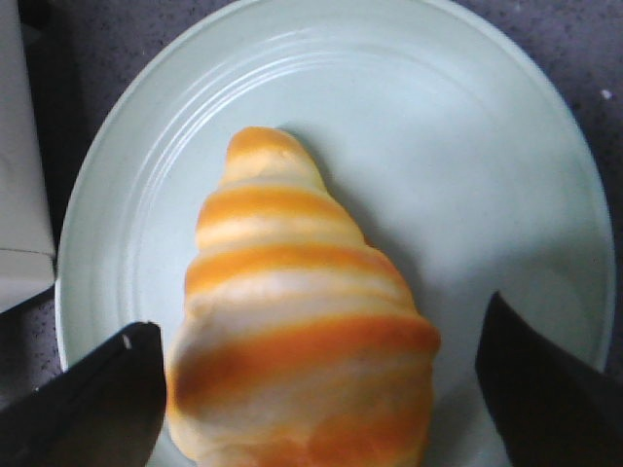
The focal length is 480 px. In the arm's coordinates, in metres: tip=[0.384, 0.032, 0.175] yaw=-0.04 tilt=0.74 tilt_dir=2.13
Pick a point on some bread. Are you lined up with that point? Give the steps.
Bread: at (304, 349)
Spot straight below the gripper: (320, 353)
Gap right in the picture ≈ -0.001 m
Gap up in the picture ≈ 0.001 m
Picture right, in the arm's axes = (cos(yaw), sin(yaw)) = (cos(-0.04), sin(-0.04)) = (0.999, -0.040)
Picture up, in the arm's axes = (-sin(yaw), cos(yaw)) = (0.040, 0.999)
Move = gap right × picture right + gap up × picture up = -0.001 × (0.999, -0.040) + 0.001 × (0.040, 0.999) = (-0.001, 0.001) m
Goal = tip + move = (0.384, 0.032) + (-0.001, 0.001) = (0.383, 0.033) m
Distance to move = √((-0.001)² + 0.001²) = 0.001 m
Lined up (within 0.02 m)? 0.001 < 0.02, so yes
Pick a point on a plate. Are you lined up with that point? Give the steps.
Plate: at (433, 126)
Spot straight below the gripper: (320, 353)
Gap right in the picture ≈ 0.021 m
Gap up in the picture ≈ 0.073 m
Picture right, in the arm's axes = (cos(yaw), sin(yaw)) = (cos(-0.04), sin(-0.04)) = (0.999, -0.040)
Picture up, in the arm's axes = (-sin(yaw), cos(yaw)) = (0.040, 0.999)
Move = gap right × picture right + gap up × picture up = 0.021 × (0.999, -0.040) + 0.073 × (0.040, 0.999) = (0.024, 0.072) m
Goal = tip + move = (0.384, 0.032) + (0.024, 0.072) = (0.408, 0.104) m
Distance to move = √(0.024² + 0.072²) = 0.076 m
Lined up (within 0.02 m)? 0.076 ≥ 0.02, so no
